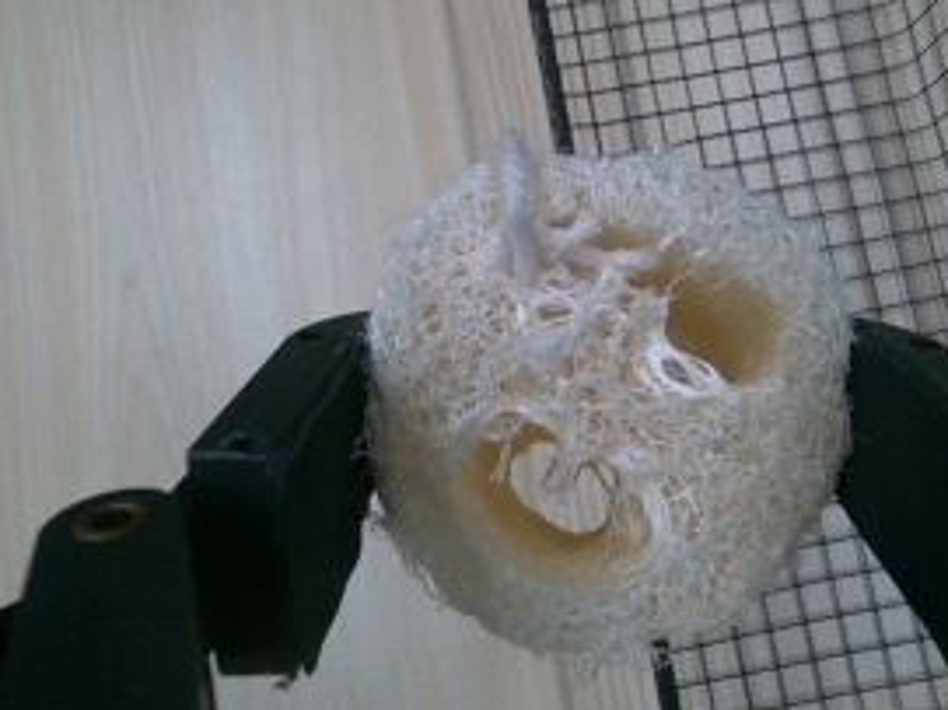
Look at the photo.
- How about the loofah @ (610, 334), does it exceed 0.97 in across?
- yes
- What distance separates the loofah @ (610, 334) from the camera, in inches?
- 3 in
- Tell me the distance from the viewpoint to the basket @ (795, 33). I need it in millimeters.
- 302 mm
